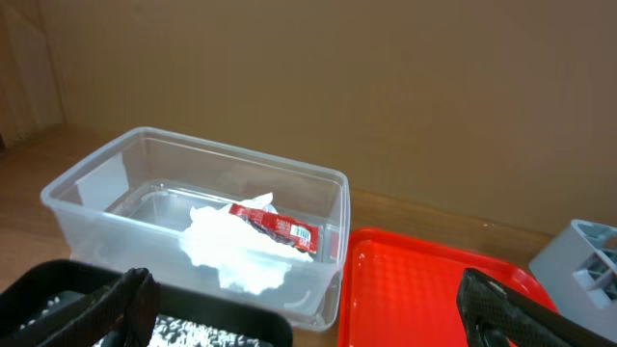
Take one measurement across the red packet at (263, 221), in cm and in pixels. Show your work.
True size: about 13.6 cm
Edge pixels: (229, 210), (317, 240)
Apparent size = sqrt((317 - 229)^2 + (240 - 210)^2) = 93 px
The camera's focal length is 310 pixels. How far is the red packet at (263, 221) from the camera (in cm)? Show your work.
Depth = focal length * true size / apparent size = 310 * 13.6 / 93 = 45.3 cm
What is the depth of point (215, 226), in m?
0.430
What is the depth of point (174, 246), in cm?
31.3
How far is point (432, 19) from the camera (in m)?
0.452
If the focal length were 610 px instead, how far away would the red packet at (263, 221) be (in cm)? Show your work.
Depth = focal length * true size / apparent size = 610 * 13.6 / 93 = 89.2 cm
